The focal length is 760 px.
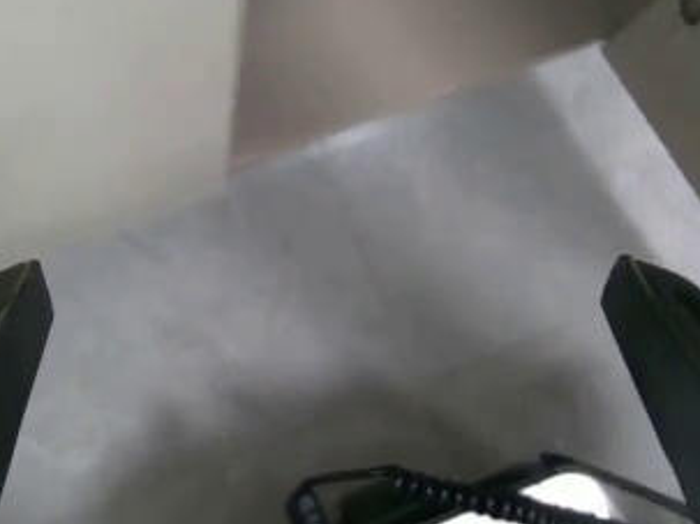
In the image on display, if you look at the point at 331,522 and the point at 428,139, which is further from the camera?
the point at 428,139

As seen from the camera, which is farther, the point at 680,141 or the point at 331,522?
the point at 680,141

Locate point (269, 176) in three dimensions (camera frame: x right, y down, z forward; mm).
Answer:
(-85, -87, 781)

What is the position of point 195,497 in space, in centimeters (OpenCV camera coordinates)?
(-15.1, 22.9, 71.0)

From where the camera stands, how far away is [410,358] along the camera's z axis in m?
0.780

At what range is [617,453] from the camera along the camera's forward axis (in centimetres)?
81.4

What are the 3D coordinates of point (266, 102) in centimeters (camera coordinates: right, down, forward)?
(-7.4, -13.8, 66.9)

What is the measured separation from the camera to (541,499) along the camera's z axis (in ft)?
1.709

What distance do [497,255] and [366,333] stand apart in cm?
16.7

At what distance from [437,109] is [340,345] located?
0.898 feet

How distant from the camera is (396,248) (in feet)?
2.617

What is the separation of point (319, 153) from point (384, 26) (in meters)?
0.147

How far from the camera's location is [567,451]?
80.0 centimetres

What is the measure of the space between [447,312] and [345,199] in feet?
0.517

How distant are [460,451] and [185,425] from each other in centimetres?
28.1

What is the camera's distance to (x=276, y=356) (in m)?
0.749

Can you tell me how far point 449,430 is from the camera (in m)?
0.776

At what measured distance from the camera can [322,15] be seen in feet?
2.272

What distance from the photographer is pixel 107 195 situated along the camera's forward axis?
0.559m

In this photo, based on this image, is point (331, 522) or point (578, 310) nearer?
point (331, 522)

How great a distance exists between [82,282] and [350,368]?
10.94 inches
